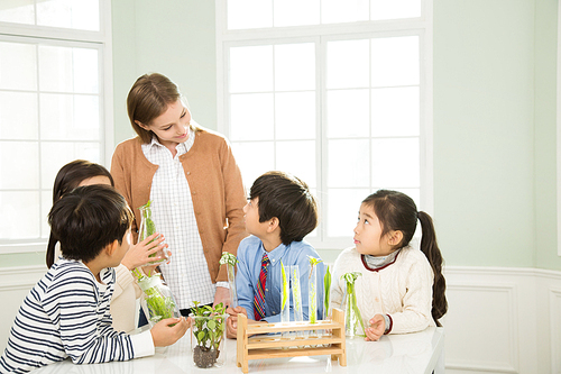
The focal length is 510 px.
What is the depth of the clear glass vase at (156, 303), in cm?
139.5
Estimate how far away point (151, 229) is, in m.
1.486
